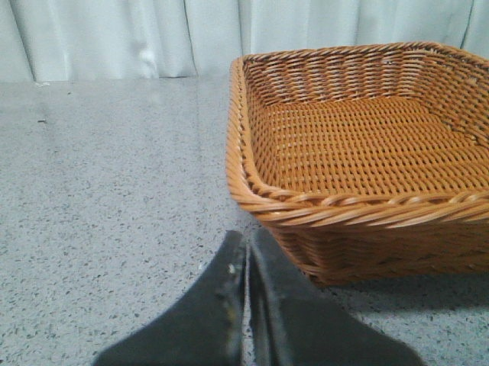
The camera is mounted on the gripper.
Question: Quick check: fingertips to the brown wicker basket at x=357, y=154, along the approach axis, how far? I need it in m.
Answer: 0.21 meters in the pointing direction.

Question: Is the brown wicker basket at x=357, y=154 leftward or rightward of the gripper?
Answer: My answer: right.

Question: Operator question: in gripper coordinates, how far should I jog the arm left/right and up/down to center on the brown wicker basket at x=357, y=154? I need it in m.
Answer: It's 0.10 meters right and 0.03 meters down.

